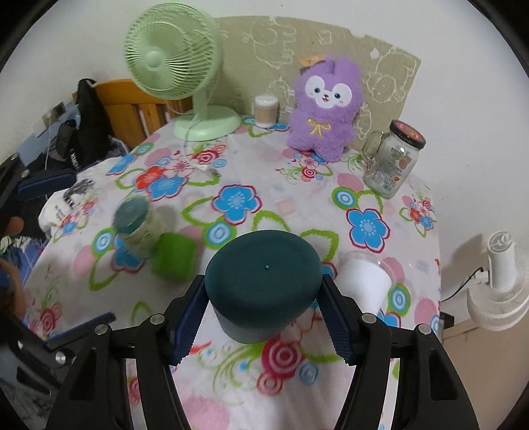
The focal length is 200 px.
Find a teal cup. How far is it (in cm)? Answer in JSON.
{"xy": [263, 281], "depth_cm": 9.4}
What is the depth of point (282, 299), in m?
0.089
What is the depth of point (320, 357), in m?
0.199
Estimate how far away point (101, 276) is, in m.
0.232
